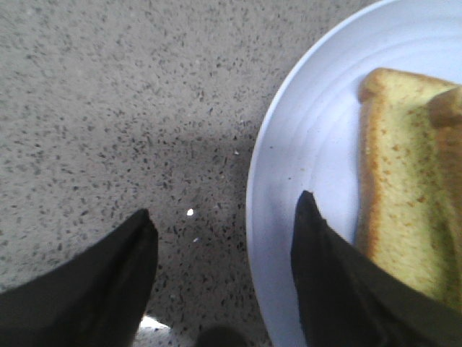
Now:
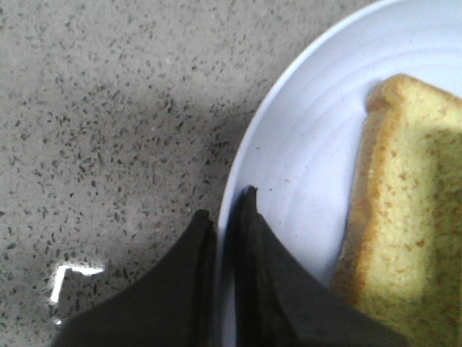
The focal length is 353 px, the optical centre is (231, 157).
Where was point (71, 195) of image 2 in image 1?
[129, 170]
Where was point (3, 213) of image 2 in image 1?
[78, 187]
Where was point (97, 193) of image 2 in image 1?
[149, 167]
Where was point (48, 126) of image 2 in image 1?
[107, 118]
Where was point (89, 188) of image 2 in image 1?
[142, 163]
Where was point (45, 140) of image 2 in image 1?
[106, 129]
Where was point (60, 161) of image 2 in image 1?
[119, 144]
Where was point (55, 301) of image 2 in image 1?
hidden
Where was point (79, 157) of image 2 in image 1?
[133, 140]
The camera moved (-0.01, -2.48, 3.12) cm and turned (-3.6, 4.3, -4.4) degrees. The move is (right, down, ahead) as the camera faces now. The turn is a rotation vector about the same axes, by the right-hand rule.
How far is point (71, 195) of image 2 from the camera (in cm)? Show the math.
Same point in image 1: (129, 170)
Lens distortion: small
With the camera's turn undone = (129, 170) rotated by (3.6, -4.3, 4.4) degrees = (100, 139)
Shift in y = 139 − 195 = -56 px
Pixels from centre = 139 − 157 = -18 px
Depth = (focal length × move down − pixels from centre × move ahead) ÷ shift = (353 × (-2.48) − (-18) × 3.12) ÷ (-56) = (-875.44 − (-56.16)) ÷ (-56) = -819.28 ÷ (-56) = 14.6 cm
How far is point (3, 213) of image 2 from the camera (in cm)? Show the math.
Same point in image 1: (78, 187)
Lens distortion: small
With the camera's turn undone = (78, 187) rotated by (3.6, -4.3, 4.4) degrees = (45, 152)
Shift in y = 152 − 213 = -61 px
Pixels from centre = 152 − 157 = -5 px
Depth = (focal length × move down − pixels from centre × move ahead) ÷ shift = (353 × (-2.48) − (-5) × 3.12) ÷ (-61) = (-875.44 − (-15.6)) ÷ (-61) = -859.84 ÷ (-61) = 14.1 cm
